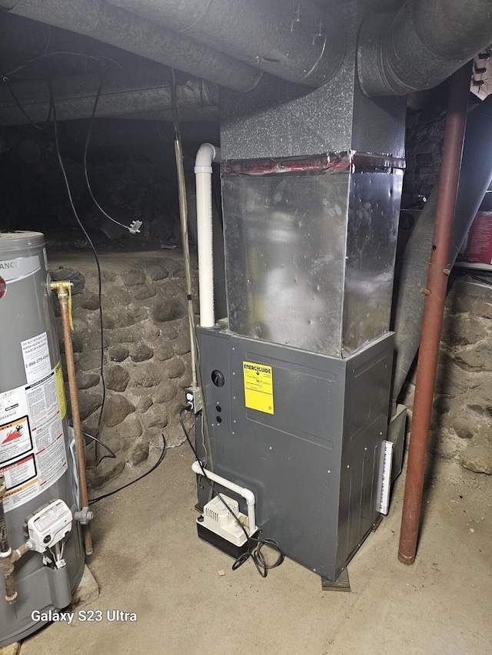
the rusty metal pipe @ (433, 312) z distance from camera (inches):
73.2
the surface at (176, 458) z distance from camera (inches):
104.0
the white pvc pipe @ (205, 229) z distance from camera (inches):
75.9
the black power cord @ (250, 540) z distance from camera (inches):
80.2
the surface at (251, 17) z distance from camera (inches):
50.2
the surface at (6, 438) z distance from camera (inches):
62.1
